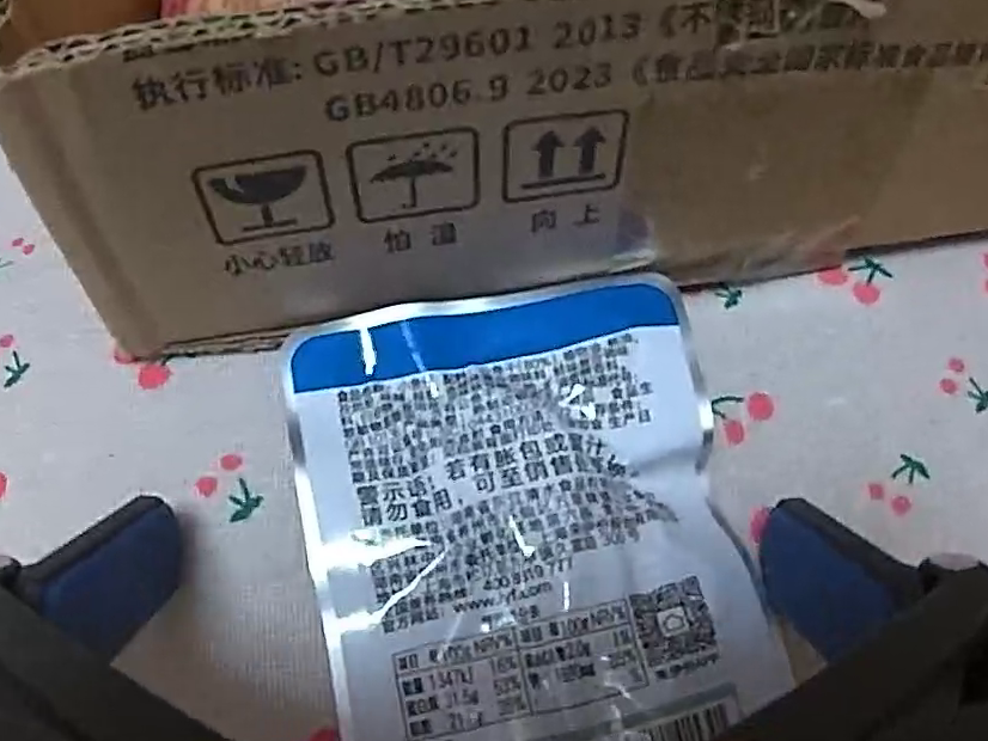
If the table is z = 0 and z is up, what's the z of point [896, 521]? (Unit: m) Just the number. 0.000
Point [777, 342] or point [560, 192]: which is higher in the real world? point [560, 192]
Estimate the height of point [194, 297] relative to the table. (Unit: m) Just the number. 0.021
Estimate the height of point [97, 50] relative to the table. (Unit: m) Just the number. 0.077
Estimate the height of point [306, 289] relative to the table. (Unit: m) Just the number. 0.018
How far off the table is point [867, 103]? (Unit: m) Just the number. 0.051
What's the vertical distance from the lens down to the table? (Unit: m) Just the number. 0.147
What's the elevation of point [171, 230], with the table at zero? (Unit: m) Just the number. 0.040
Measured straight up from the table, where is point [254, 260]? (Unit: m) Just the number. 0.029
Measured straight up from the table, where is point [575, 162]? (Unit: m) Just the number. 0.043
